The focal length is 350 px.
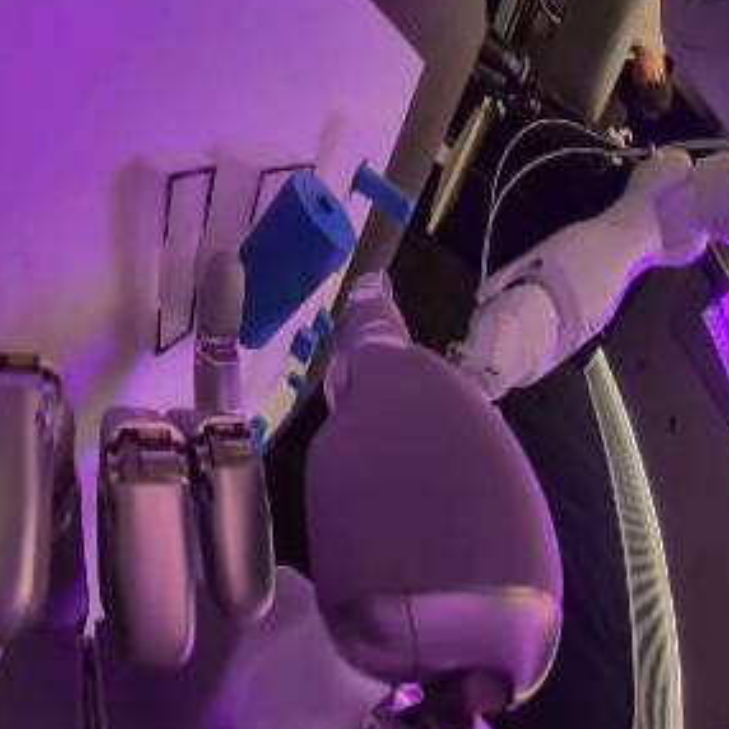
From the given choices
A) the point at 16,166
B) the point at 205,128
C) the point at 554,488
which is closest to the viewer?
the point at 16,166

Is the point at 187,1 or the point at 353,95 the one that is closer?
the point at 187,1

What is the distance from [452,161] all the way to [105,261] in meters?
1.755

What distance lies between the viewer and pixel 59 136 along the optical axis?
5.0 centimetres

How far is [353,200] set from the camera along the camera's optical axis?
24.8 centimetres

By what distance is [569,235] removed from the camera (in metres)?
0.397

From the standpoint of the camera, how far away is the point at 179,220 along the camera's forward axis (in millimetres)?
87

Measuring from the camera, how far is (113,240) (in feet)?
0.259

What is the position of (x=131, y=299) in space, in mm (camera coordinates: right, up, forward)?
(-77, 18, 96)

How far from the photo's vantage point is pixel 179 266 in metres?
0.097

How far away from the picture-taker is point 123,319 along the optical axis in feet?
0.318

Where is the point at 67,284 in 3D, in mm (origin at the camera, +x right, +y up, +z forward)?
(-80, 19, 69)

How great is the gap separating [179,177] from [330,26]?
3.91 inches

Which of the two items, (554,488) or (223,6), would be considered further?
(554,488)

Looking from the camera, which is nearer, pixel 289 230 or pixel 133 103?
pixel 133 103

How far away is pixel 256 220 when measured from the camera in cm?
11.9

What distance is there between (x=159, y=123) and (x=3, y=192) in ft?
0.151

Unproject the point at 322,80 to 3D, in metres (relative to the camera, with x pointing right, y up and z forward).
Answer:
(-0.014, 0.106, 0.140)

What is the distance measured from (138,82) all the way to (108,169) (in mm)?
20

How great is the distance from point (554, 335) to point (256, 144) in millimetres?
371

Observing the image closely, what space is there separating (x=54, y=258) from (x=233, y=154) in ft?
0.231

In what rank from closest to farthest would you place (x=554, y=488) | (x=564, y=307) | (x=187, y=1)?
(x=187, y=1) → (x=564, y=307) → (x=554, y=488)

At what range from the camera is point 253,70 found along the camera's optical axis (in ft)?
0.325
